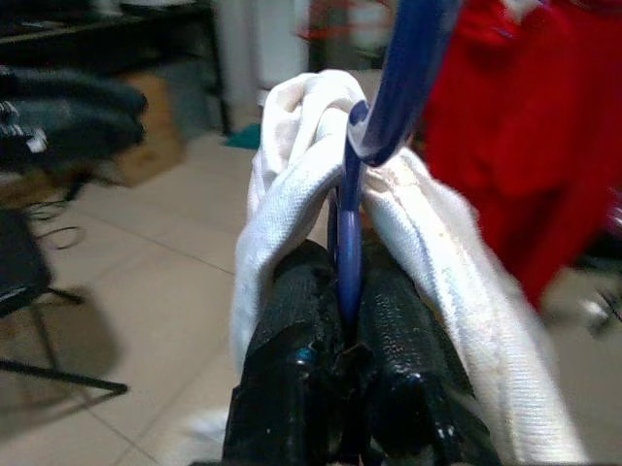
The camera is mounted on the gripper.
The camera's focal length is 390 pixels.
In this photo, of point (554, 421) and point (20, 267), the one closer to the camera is point (554, 421).
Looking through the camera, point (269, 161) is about 0.128 m away.
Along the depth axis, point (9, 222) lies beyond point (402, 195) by 0.833 m.
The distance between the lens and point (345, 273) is 0.072 m.
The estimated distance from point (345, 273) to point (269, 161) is 0.066 m.
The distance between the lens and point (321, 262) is 0.076 m.
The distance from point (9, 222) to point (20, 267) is 0.187 m.
